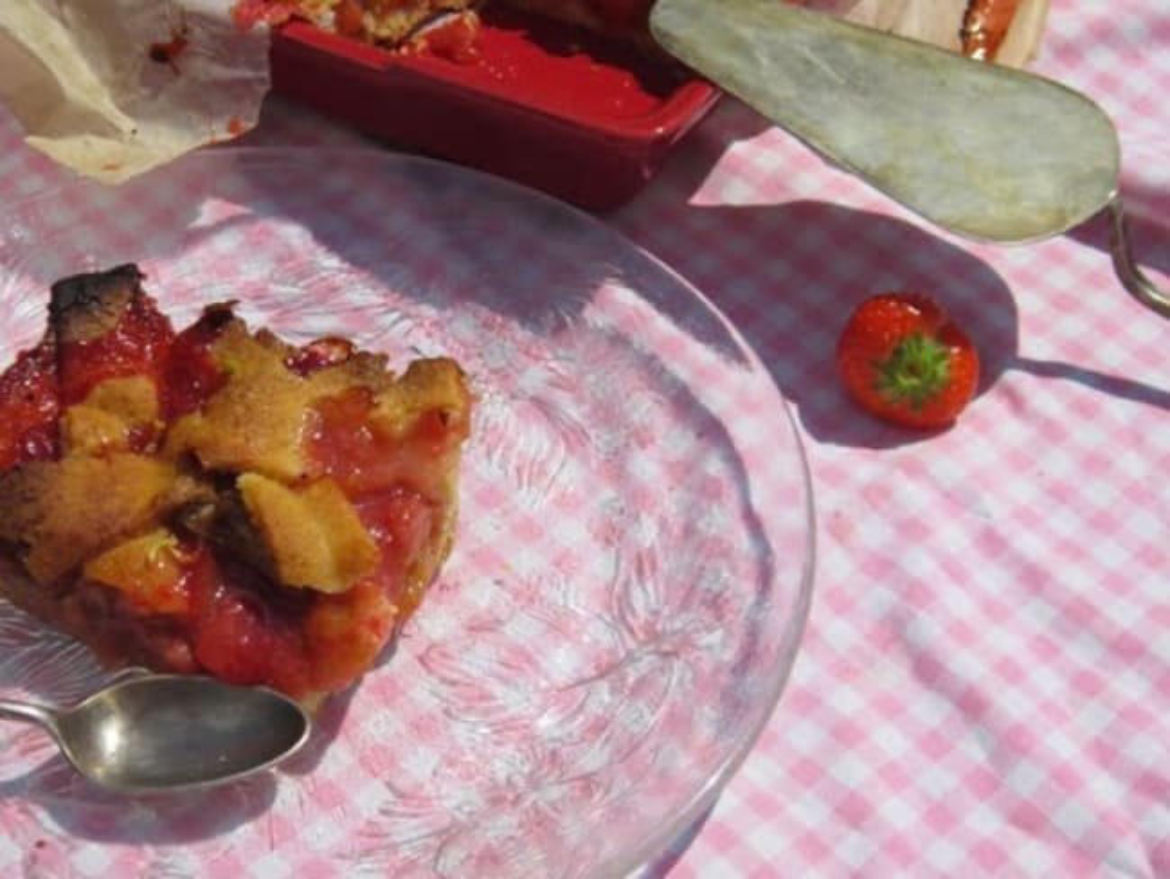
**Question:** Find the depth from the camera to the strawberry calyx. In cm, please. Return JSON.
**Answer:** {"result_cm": 56}

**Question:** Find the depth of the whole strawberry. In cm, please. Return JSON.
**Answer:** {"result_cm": 56}

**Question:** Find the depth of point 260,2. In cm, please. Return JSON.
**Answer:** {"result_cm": 60}

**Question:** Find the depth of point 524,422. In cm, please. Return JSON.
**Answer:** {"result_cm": 55}

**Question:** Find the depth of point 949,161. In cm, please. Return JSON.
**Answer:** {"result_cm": 58}

